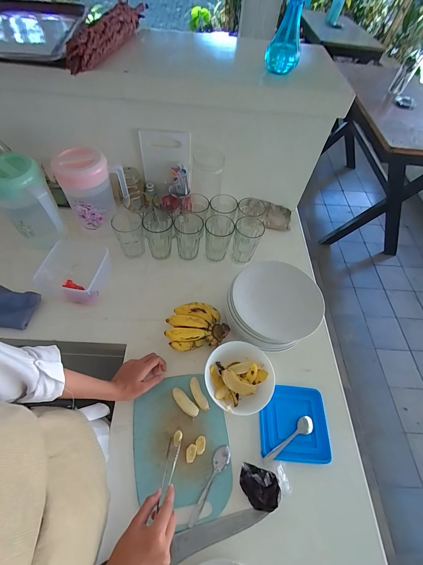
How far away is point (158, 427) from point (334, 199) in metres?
2.349

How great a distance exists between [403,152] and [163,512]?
1.615 m

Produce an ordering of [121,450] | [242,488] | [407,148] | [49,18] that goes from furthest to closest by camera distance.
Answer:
1. [407,148]
2. [49,18]
3. [121,450]
4. [242,488]

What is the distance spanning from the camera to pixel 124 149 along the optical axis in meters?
0.743

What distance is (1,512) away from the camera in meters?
0.200

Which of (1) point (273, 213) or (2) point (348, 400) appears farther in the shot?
(2) point (348, 400)

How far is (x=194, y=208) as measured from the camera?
2.437 feet

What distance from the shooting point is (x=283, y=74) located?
0.634 m

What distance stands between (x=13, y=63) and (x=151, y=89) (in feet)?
0.925

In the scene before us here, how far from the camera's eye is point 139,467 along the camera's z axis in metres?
0.474

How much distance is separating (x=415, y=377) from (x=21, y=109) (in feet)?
6.510

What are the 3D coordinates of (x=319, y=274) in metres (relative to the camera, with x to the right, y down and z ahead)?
(0.713, -0.053, 1.731)

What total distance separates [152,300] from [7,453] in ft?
1.502

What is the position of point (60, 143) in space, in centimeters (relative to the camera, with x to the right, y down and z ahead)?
(-43.2, -39.5, 71.4)

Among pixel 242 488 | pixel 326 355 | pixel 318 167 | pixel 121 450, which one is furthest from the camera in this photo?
pixel 318 167

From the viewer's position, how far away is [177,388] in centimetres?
54.0

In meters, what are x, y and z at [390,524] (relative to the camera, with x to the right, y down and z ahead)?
(0.712, 0.964, 1.057)

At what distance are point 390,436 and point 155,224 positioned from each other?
141.6cm

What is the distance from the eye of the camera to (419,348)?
1.493m

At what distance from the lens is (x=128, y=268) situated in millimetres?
713

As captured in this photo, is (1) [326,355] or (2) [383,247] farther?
(2) [383,247]

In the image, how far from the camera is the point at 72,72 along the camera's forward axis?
1.788 feet

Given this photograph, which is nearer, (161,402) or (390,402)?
(161,402)
